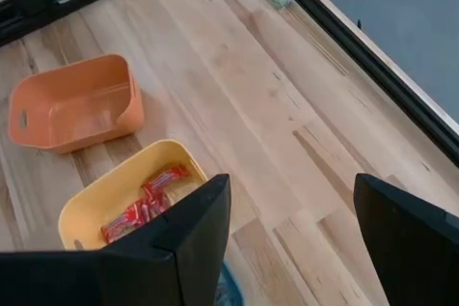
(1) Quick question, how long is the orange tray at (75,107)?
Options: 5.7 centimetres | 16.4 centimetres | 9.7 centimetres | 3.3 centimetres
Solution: 16.4 centimetres
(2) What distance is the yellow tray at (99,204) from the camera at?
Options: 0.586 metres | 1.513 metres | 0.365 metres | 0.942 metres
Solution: 0.365 metres
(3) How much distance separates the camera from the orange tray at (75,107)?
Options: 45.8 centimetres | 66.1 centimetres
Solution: 45.8 centimetres
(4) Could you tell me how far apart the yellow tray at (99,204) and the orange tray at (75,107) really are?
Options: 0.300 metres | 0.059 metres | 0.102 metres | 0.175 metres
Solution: 0.175 metres
